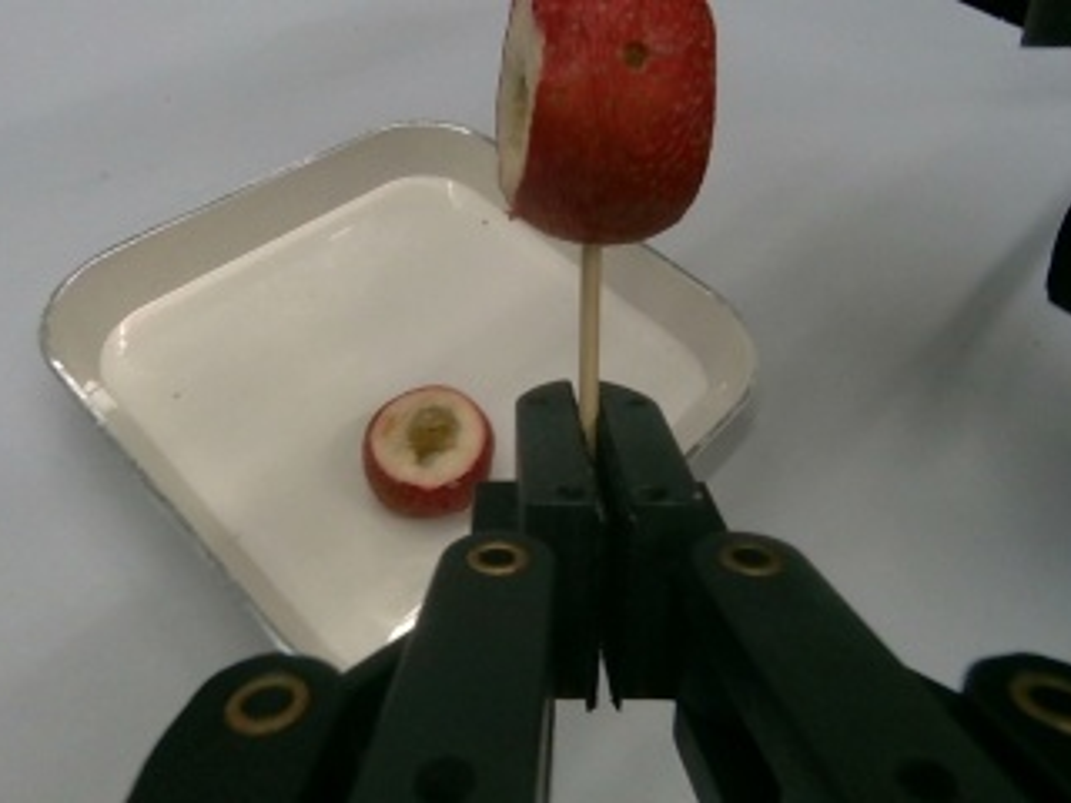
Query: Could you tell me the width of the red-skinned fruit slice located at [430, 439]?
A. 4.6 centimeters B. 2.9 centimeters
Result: B
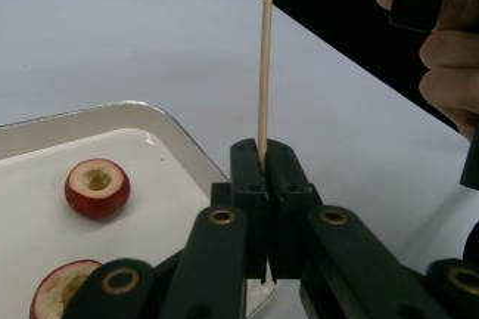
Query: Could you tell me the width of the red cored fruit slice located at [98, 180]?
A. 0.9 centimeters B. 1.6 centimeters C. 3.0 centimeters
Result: C
